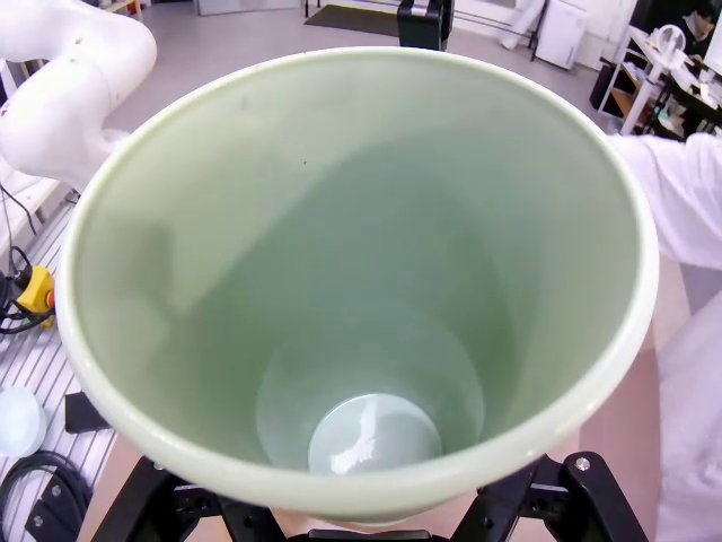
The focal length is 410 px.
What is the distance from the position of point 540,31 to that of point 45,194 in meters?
3.475

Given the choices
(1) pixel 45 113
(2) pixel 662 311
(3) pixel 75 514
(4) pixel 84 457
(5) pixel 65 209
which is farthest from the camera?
(2) pixel 662 311

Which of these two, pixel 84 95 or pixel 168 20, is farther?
pixel 168 20

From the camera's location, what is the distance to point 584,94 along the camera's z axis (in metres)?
2.643

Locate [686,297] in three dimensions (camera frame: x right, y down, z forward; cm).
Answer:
(158.2, 8.3, 159.0)

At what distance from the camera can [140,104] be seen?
220.8 centimetres

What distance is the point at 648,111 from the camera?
1929 mm

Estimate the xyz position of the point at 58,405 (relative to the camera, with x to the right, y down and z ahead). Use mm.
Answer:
(-474, 192, 481)

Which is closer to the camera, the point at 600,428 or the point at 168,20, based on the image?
the point at 600,428

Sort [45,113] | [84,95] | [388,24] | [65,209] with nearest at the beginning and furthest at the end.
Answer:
[45,113] < [84,95] < [65,209] < [388,24]

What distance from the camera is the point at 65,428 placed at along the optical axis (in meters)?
0.458

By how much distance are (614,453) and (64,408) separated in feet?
2.426

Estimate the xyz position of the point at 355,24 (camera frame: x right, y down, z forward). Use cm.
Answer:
(-9.3, -217.5, 300.8)

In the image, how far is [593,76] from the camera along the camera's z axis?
291.2cm

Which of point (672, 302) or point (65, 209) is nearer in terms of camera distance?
point (65, 209)

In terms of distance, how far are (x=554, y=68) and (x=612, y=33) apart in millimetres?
726

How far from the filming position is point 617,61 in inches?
87.33

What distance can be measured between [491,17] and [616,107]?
1.382m

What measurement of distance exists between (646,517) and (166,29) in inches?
168.92

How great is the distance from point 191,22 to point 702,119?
4.161 meters

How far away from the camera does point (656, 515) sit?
319 mm

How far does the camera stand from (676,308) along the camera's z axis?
1543 mm

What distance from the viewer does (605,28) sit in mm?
2658
